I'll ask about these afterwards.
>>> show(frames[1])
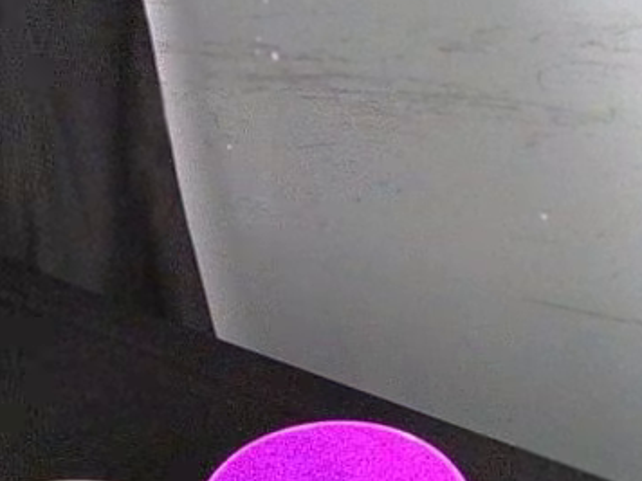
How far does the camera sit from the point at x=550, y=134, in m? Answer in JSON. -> {"value_m": 0.668}
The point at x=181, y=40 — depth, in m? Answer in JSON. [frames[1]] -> {"value_m": 0.914}
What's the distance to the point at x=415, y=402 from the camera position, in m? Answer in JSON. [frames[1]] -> {"value_m": 0.871}
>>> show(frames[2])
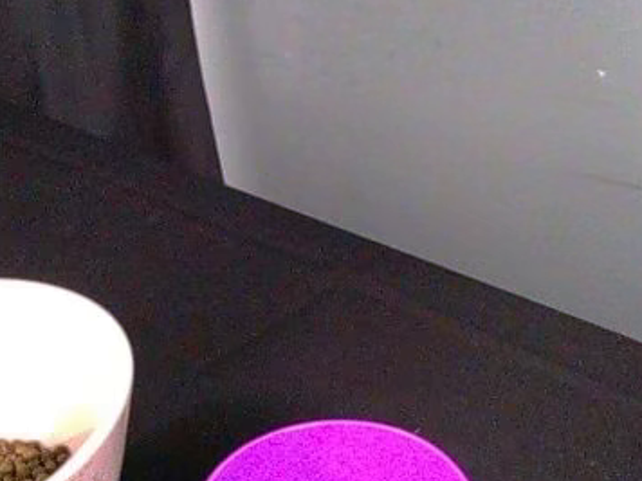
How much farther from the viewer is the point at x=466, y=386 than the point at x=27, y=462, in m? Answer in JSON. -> {"value_m": 0.066}
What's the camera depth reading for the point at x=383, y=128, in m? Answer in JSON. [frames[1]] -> {"value_m": 0.773}
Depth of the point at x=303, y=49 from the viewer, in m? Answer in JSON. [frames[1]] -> {"value_m": 0.802}
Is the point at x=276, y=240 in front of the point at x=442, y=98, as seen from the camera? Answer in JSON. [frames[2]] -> {"value": true}
